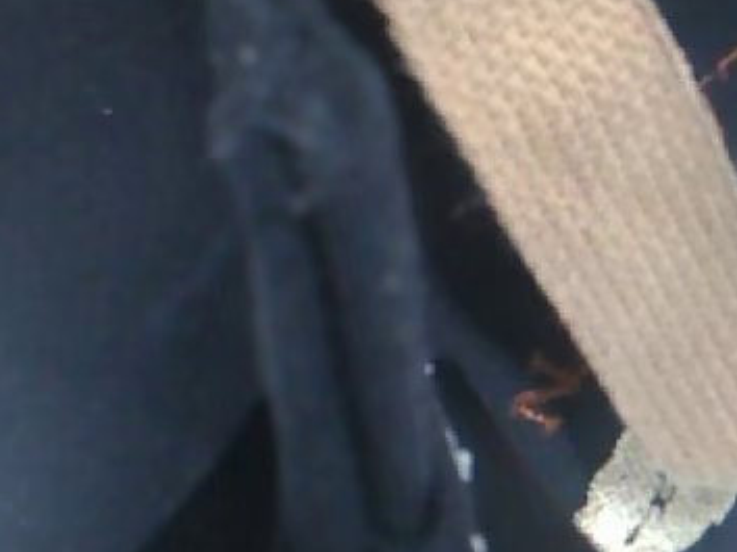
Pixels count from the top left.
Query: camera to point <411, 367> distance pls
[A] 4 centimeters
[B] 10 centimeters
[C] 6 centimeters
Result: [B] 10 centimeters
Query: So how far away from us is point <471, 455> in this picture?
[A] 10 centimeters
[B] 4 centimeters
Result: [A] 10 centimeters
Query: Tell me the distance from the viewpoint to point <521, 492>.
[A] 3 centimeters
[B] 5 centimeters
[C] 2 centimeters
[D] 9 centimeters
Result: [D] 9 centimeters
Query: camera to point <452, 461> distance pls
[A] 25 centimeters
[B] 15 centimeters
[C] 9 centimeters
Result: [C] 9 centimeters
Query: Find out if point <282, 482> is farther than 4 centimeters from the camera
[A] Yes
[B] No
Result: [A] Yes
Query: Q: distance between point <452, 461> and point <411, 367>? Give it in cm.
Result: 1 centimeter
